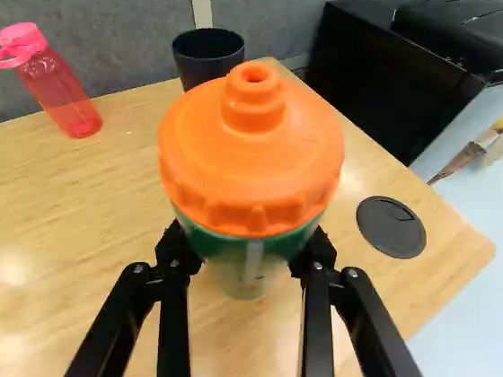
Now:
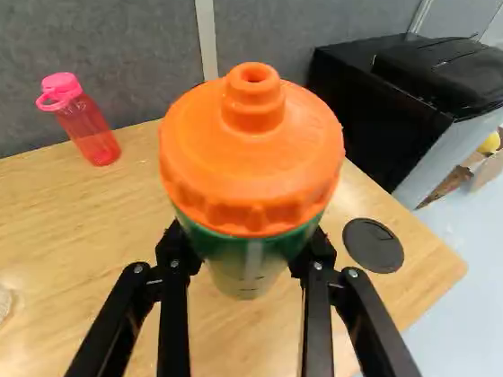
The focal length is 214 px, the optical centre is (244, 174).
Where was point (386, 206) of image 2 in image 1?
[405, 182]
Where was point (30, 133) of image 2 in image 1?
[0, 101]
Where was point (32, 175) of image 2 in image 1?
[4, 149]
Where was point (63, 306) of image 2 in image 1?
[36, 296]
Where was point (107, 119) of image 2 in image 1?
[83, 84]
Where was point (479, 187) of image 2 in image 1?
[487, 165]
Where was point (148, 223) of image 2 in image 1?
[134, 202]
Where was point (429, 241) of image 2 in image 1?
[454, 221]
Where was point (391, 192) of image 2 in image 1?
[404, 168]
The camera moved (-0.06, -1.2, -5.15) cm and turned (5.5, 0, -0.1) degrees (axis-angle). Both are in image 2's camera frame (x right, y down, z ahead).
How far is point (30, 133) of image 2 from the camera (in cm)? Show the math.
Match in image 1: (0, 101)
Lens distortion: too large to triangulate
Depth by eye: about 47.1 cm
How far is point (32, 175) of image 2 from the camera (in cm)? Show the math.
Match in image 1: (4, 149)
Lens distortion: too large to triangulate
Depth by eye: about 42.8 cm
